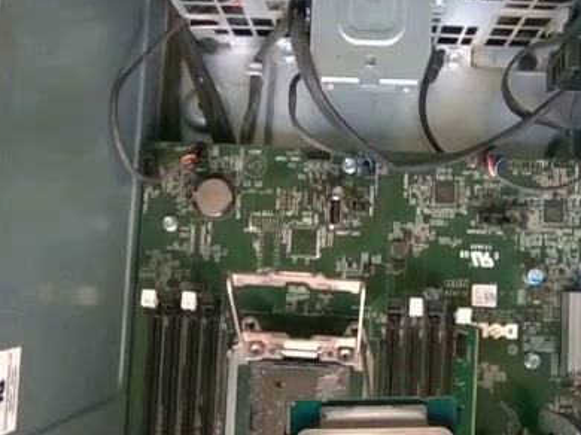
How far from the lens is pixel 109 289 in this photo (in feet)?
0.974

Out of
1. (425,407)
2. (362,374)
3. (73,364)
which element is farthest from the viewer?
(362,374)

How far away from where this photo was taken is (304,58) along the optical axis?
0.830ft

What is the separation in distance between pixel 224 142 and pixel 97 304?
112 mm

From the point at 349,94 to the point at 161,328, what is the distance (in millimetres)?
163

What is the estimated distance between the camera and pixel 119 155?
30.3 centimetres

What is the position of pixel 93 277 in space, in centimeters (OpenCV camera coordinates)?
(-9.0, 2.8, 27.8)

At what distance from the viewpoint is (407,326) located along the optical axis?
29.9 cm

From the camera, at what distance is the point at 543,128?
0.320 m

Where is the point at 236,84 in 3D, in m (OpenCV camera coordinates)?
(-0.031, -0.077, 0.348)

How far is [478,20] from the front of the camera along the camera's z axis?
0.293m

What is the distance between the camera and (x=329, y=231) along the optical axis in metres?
0.315

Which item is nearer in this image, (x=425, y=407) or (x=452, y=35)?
(x=425, y=407)

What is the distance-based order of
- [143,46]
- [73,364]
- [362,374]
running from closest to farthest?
[73,364] → [362,374] → [143,46]

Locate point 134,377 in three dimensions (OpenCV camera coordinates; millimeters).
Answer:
(-82, 85, 317)

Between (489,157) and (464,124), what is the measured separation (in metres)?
0.040

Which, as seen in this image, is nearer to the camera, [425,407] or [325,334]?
[425,407]

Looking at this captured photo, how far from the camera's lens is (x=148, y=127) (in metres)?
0.334

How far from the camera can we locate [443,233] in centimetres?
30.8

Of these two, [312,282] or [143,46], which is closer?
[312,282]

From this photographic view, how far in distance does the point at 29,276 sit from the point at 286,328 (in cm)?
13.3

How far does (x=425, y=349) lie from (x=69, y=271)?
0.173 m

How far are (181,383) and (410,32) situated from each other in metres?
0.208
